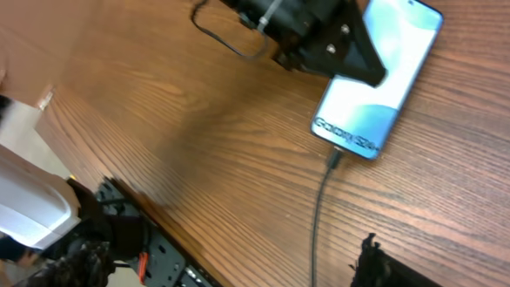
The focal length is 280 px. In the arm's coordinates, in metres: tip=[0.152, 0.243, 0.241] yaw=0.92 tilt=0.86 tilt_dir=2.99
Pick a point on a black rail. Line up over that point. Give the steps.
Black rail: pixel (167, 267)
Where the gripper would land: (346, 249)
Offset right in the image ≈ -0.231 m
Offset up in the image ≈ -0.026 m
Image right, in the arm's axes = (cos(yaw), sin(yaw)) = (cos(0.92), sin(0.92)) = (0.606, 0.796)
Image up, in the arm's axes = (-sin(yaw), cos(yaw)) = (-0.796, 0.606)
Move = offset right × image right + offset up × image up = -0.231 × (0.606, 0.796) + (-0.026) × (-0.796, 0.606) = (-0.119, -0.200) m
Goal = tip + move = (0.152, 0.243) + (-0.119, -0.200) = (0.033, 0.043) m
Length of the move = √((-0.119)² + (-0.200)²) = 0.233 m
Already lined up (within 0.02 m)? 0.233 ≥ 0.02, so no
